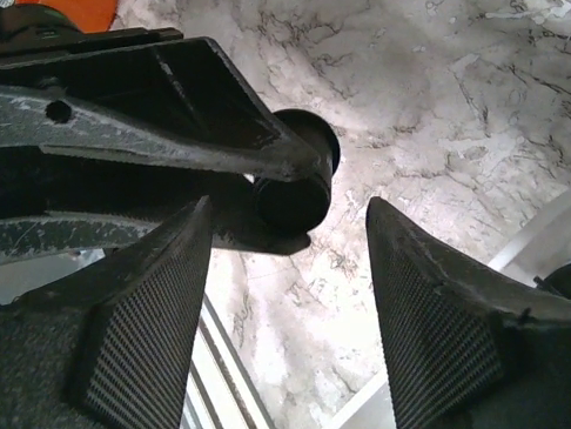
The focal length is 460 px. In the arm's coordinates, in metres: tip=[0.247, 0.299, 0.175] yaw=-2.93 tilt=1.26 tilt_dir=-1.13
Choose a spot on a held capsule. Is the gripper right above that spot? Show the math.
Held capsule: at (296, 187)
Where the gripper would land: (278, 212)
Offset right in the picture: about 0.010 m
Offset up in the picture: about 0.007 m
Picture right, in the arm's axes = (cos(yaw), sin(yaw)) = (cos(-2.93), sin(-2.93)) = (-0.978, -0.210)
Picture up, in the arm's axes = (-sin(yaw), cos(yaw)) = (0.210, -0.978)
Move = offset right * picture right + offset up * picture up = 0.010 * (-0.978, -0.210) + 0.007 * (0.210, -0.978) = (-0.008, -0.009) m
Goal = tip + move = (0.247, 0.299) + (-0.008, -0.009) = (0.239, 0.290) m
Length of the move = sqrt((-0.008)^2 + (-0.009)^2) = 0.012 m
Lined up (within 0.02 m)? 0.012 < 0.02, so yes
